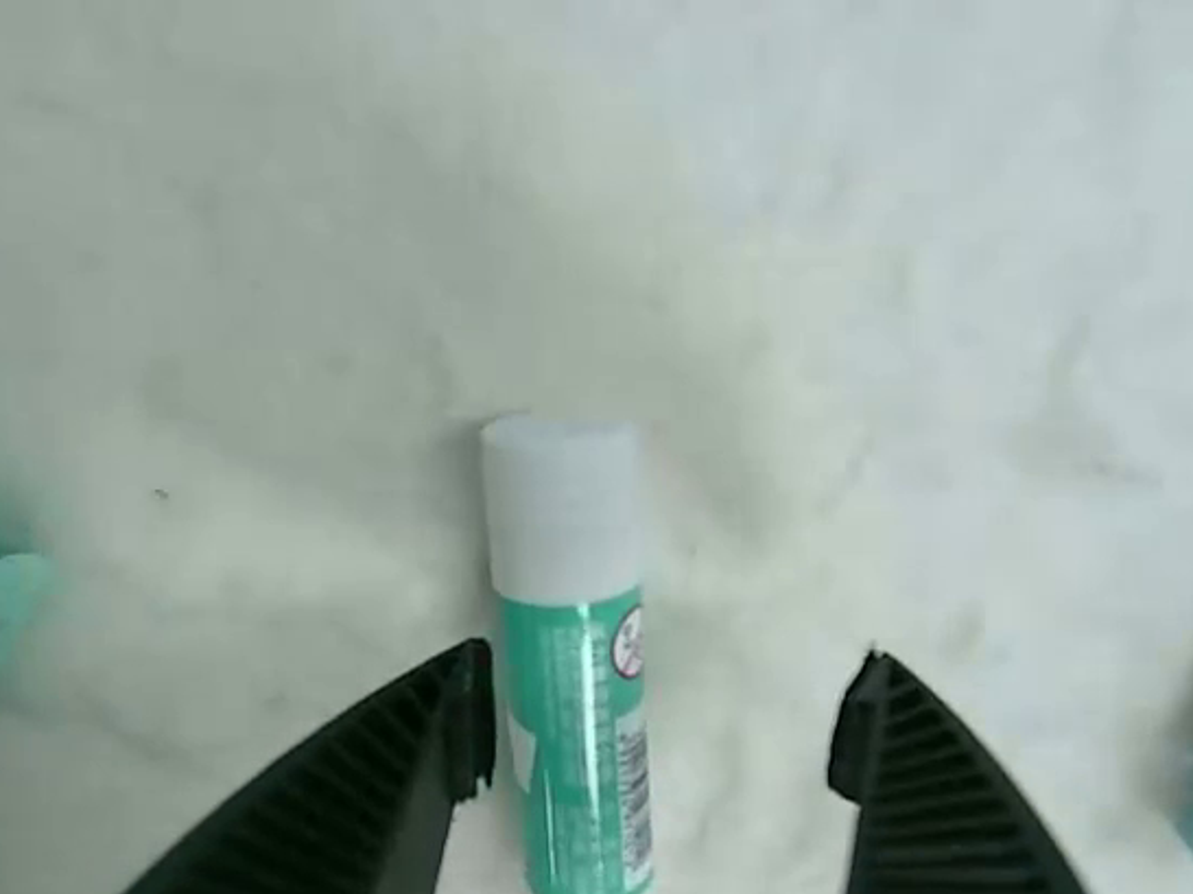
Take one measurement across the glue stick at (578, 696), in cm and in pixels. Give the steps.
True size ≈ 1.9 cm
Endpoints: (507, 701), (640, 693)
Size in the image = √((640 - 507)² + (701 - 693)²) = 133 px
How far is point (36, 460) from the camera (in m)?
0.144
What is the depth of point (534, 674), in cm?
13.6
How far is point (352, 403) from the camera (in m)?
0.139
